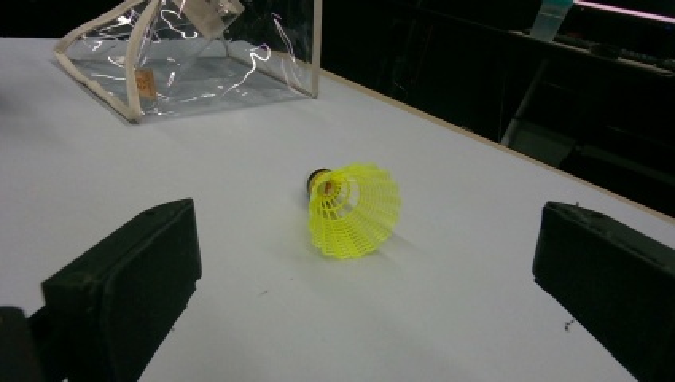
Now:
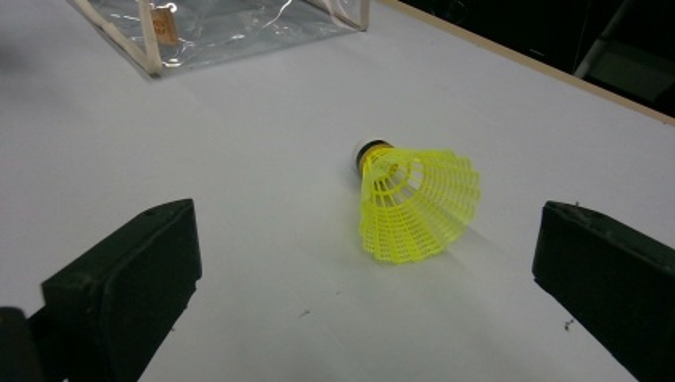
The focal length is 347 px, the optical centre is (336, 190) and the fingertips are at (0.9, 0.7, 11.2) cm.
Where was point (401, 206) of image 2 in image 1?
[344, 218]
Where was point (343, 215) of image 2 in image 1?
[295, 226]
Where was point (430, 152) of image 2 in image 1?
[360, 168]
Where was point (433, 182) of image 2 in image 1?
[367, 197]
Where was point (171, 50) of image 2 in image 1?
[149, 102]
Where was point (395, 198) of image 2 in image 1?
[339, 213]
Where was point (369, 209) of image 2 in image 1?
[317, 218]
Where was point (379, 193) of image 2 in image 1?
[325, 209]
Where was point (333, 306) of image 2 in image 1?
[287, 288]
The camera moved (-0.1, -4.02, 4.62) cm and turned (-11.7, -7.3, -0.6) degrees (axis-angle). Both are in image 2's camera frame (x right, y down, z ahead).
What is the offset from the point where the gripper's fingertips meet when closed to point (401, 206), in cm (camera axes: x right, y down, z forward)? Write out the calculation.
Same point in image 1: (344, 218)
Lens distortion: small
Corrected for the turn = (344, 218) rotated by (11.7, 7.3, 0.6) degrees = (389, 147)
Parallax in y = 147 - 206 = -59 px
Pixels from centre = 147 - 190 = -43 px
Depth = (focal length · move down - pixels from centre · move ahead) / parallax = (347 · (-4.02) - (-43) · 4.62) / (-59) = (-1394.94 - (-198.66)) / (-59) = -1196.28 / (-59) = 20.3 cm
Right of the camera = (x - centre x) · depth / focal length = (401 - 336) · 20.3 / 347 = 3.8 cm
Down from the camera = (y - centre y) · depth / focal length = (206 - 190) · 20.3 / 347 = 0.9 cm
Offset = (right, down, depth) - fingertips = (3.8, 0.9, 20.3) - (0.9, 0.7, 11.2) = (2.9, 0.2, 9.1) cm
Would closing now pinch that exact spot? no
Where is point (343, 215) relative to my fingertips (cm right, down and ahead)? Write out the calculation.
Same point in image 1: (295, 226)
Lens distortion: small
Corrected for the turn = (295, 226) rotated by (11.7, 7.3, 0.6) degrees = (340, 155)
Parallax in y = 155 - 215 = -60 px
Pixels from centre = 155 - 190 = -35 px
Depth = (focal length · move down - pixels from centre · move ahead) / parallax = (347 · (-4.02) - (-35) · 4.62) / (-60) = (-1394.94 - (-161.7)) / (-60) = -1233.24 / (-60) = 20.6 cm
Right of the camera = (x - centre x) · depth / focal length = (343 - 336) · 20.6 / 347 = 0.4 cm
Down from the camera = (y - centre y) · depth / focal length = (215 - 190) · 20.6 / 347 = 1.5 cm
Offset = (right, down, depth) - fingertips = (0.4, 1.5, 20.6) - (0.9, 0.7, 11.2) = (-0.5, 0.8, 9.4) cm
Would closing now pinch that exact spot? no
